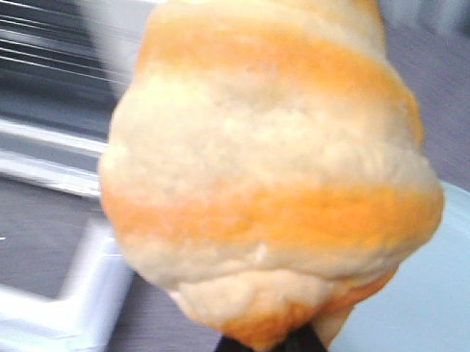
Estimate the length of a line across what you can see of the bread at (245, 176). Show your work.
Actual size ≈ 7.1 cm
Edge pixels: (100, 176), (436, 176)
Size in pixels = 436 - 100 = 336 px
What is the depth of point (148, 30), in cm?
9.8
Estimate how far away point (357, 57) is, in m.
0.10
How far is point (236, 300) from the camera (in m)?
0.09
